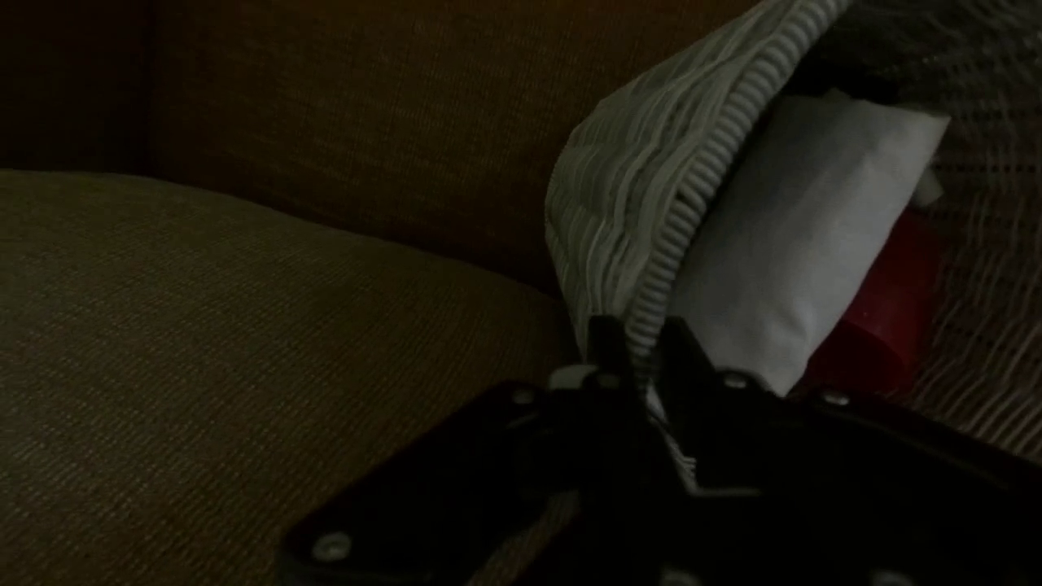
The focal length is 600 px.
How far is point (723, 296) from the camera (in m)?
0.237
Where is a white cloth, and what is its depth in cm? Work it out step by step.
Position in the image: (794, 233)
Opposite edges: (730, 183), (870, 264)
Apparent span = √((870 − 730)² + (264 − 183)²) = 162 px
True span ≈ 6.1 cm
Depth = focal length × true span / apparent span = 600 × 6.1 / 162 = 22.6 cm
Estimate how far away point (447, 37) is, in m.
0.461
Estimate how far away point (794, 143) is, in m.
0.229
